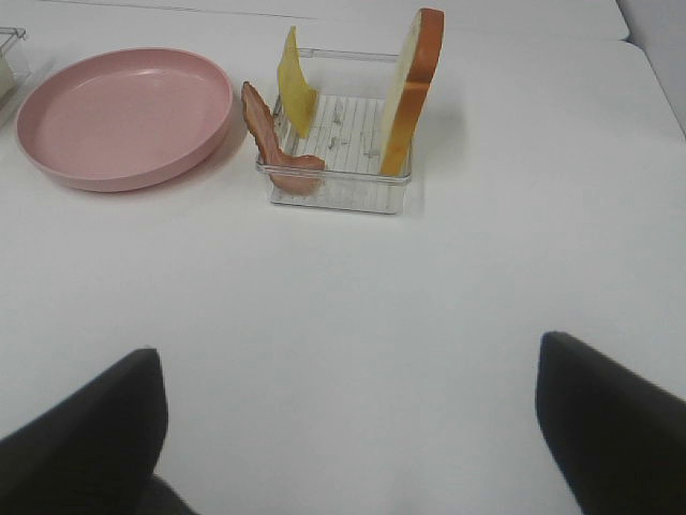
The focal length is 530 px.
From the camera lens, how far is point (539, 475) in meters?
0.335

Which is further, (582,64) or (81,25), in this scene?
(81,25)

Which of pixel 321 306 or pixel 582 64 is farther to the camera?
pixel 582 64

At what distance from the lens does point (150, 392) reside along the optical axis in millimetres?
111

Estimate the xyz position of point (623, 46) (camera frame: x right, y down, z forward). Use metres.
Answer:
(0.341, -0.233, 0.660)

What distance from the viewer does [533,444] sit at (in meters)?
0.347

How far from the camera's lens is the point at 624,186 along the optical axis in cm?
50.4

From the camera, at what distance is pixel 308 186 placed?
0.465 meters

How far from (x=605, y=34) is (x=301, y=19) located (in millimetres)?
382

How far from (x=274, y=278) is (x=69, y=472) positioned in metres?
0.351

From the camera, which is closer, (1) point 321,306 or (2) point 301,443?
(2) point 301,443

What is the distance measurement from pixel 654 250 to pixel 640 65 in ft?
0.953

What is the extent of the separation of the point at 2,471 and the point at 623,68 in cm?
70.6

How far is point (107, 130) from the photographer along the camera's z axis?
540 millimetres

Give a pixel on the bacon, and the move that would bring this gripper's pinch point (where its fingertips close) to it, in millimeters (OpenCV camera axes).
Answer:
(263, 130), offset (-68, -123, 335)

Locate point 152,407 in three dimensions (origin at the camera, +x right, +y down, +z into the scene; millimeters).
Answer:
(-39, 35, 111)

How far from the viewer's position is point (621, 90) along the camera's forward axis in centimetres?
60.1

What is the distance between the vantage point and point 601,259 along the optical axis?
1.466 feet
